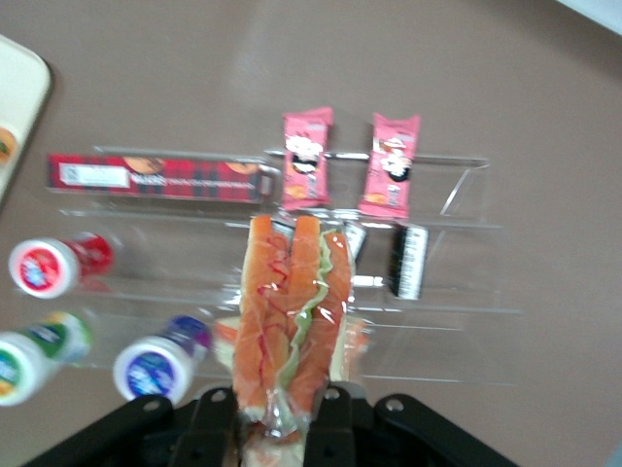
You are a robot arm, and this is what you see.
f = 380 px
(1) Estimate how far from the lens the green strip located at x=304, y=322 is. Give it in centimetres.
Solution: 14 cm or so.
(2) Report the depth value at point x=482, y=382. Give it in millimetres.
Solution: Estimated at 530 mm.
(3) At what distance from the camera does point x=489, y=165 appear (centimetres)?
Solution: 50 cm from the camera.
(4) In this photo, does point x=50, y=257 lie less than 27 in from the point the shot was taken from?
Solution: Yes
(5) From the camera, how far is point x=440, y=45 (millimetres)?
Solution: It's 489 mm away.
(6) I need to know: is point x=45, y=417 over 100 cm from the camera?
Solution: No
